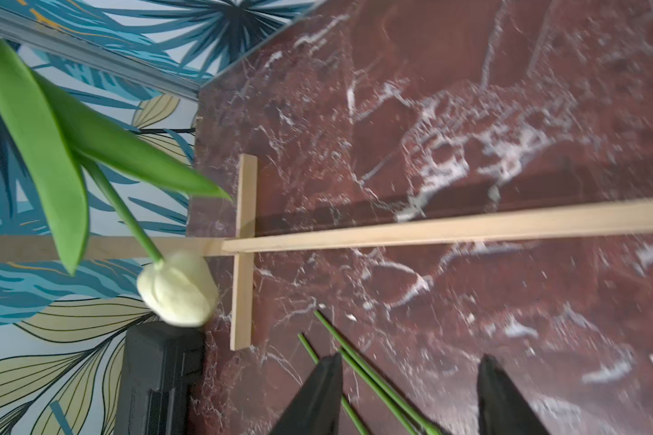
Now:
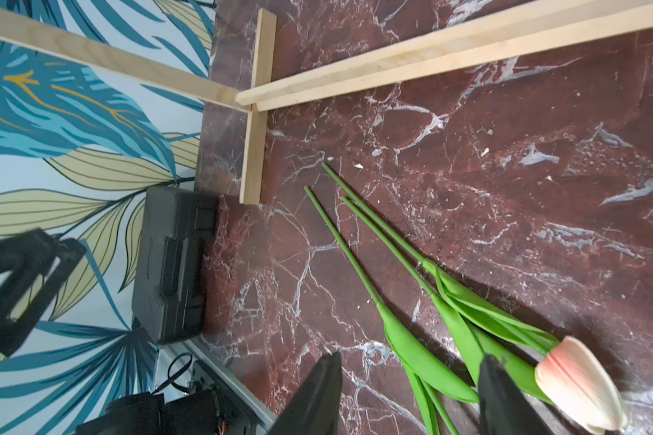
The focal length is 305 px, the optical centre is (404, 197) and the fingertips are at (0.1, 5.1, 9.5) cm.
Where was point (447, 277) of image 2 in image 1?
out of view
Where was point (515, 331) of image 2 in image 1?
out of view
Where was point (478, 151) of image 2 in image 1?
[464, 316]
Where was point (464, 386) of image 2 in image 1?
out of view
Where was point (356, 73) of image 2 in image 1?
[342, 243]
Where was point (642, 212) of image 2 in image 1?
[617, 392]
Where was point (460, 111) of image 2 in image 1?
[442, 275]
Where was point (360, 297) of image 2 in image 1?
out of view
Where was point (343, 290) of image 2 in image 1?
out of view
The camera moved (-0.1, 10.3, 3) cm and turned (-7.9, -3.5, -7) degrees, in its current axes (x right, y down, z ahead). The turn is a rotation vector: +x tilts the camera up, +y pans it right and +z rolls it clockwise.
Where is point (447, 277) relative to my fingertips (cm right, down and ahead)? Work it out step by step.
Match in image 1: out of view, so can't triangulate
Estimated depth ≈ 24.7 cm
Right of the camera ≈ 3.5 cm
Down from the camera ≈ 6.1 cm
Offset = (right, down, depth) - fingertips = (3.5, 6.1, 24.7) - (0.1, 5.1, 9.5) = (3.4, 1.0, 15.2) cm
If I closed now, would that point be between the fingertips? no
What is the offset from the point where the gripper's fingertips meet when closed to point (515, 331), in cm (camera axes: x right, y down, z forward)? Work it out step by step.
Match in image 1: out of view, so can't triangulate
Estimated depth ≈ 20.5 cm
Right of the camera ≈ 7.5 cm
Down from the camera ≈ 8.5 cm
Offset = (right, down, depth) - fingertips = (7.5, 8.5, 20.5) - (0.1, 5.1, 9.5) = (7.4, 3.4, 11.0) cm
If I closed now, would that point be between the fingertips? no
